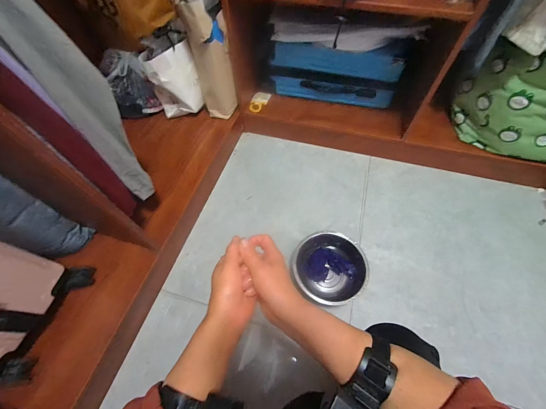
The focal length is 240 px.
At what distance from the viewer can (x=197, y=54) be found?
870mm

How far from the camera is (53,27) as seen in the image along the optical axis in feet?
1.408

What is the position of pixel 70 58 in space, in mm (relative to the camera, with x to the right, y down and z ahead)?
(-388, -279, 461)

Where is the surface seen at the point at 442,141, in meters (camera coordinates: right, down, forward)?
(0.713, -0.264, 1.011)

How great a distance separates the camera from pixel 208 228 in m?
0.893

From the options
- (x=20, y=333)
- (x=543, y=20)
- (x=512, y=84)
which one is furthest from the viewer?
(x=512, y=84)

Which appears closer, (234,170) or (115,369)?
(115,369)

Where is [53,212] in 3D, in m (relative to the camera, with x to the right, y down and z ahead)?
(-0.572, 0.022, 0.628)

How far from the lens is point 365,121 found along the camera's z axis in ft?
3.442

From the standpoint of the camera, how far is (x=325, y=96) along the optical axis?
105.6cm

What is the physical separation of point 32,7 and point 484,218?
1.319 m

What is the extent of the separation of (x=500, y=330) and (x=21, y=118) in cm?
124.5

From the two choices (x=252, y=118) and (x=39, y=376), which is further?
(x=252, y=118)

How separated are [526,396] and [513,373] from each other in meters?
0.050

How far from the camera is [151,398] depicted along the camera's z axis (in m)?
0.237

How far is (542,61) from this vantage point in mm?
672

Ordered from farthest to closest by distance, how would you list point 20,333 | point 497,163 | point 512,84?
point 497,163
point 512,84
point 20,333

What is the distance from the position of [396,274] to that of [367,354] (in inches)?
23.41

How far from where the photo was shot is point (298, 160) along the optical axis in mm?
1059

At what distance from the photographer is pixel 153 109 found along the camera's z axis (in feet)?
3.374

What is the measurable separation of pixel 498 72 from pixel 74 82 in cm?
117.0

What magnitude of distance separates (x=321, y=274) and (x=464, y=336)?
1.396 feet

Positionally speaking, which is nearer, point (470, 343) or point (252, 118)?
point (470, 343)
